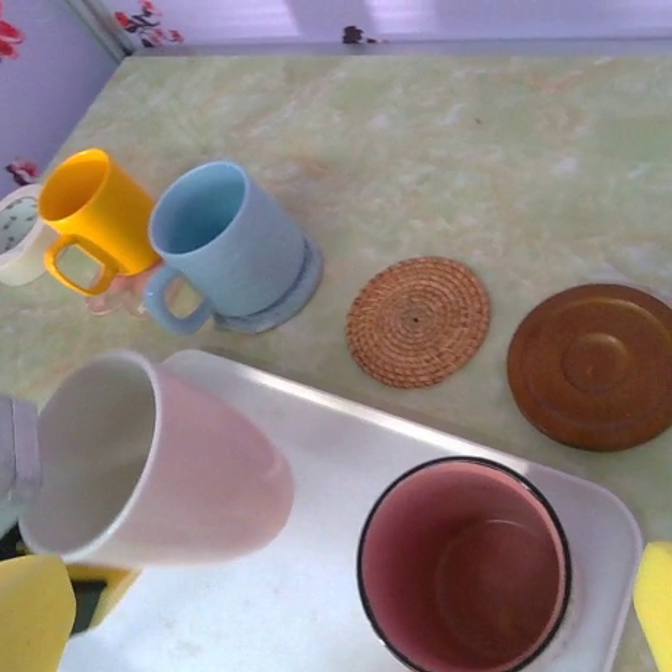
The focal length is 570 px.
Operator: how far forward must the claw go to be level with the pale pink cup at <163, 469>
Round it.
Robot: Close to 4 in.
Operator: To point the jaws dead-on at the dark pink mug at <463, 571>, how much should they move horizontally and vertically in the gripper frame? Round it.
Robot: Move the gripper 3 in right and 7 in down.
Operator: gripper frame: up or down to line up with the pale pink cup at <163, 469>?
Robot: Move the gripper down.
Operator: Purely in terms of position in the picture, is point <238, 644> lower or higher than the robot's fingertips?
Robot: In the picture, point <238, 644> appears lower than the robot's fingertips.
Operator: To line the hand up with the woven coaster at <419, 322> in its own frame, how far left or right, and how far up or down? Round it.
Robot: The in-plane displacement from the gripper axis to the woven coaster at <419, 322> amounts to 2 in right and 3 in down.
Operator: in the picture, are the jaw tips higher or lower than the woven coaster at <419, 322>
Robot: In the picture, the jaw tips appear lower than the woven coaster at <419, 322>.
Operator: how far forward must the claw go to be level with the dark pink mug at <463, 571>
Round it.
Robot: Close to 7 in.
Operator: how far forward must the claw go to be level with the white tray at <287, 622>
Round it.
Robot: Close to 7 in.
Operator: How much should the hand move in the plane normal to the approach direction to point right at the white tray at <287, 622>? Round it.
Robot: Aligning the claw with the white tray at <287, 622> in the gripper's own frame takes 1 in left and 9 in down.
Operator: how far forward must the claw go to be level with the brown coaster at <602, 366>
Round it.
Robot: Close to 10 in.
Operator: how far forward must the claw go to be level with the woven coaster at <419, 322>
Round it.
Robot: Close to 13 in.
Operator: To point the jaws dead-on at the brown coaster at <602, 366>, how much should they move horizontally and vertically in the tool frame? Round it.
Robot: To line the gripper up with the brown coaster at <602, 366> in its own frame, it should move 6 in right and 3 in down.
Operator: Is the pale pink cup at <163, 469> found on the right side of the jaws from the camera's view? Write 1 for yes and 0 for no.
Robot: 0
